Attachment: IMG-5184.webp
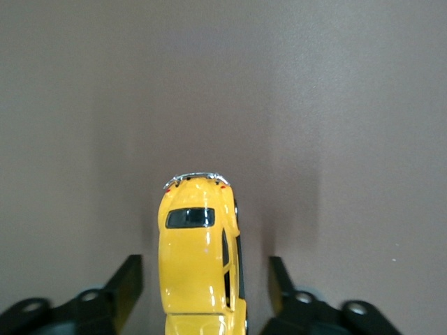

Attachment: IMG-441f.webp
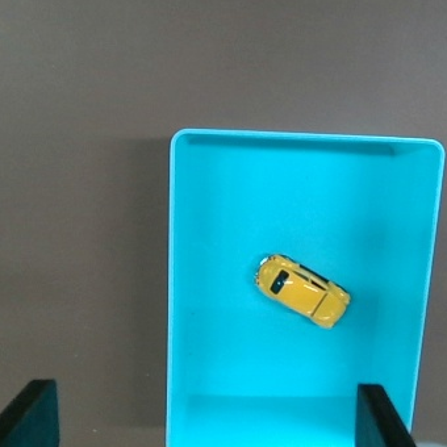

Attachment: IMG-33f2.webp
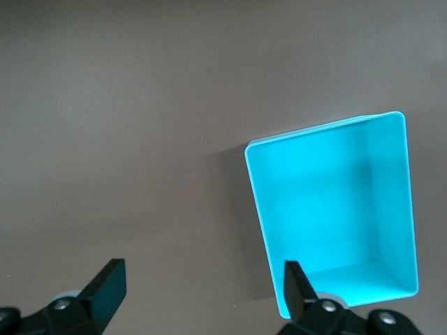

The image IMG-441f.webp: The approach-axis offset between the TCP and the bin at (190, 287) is 15.5 inches.
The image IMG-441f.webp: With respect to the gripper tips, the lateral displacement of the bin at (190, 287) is 1.8 inches to the left.
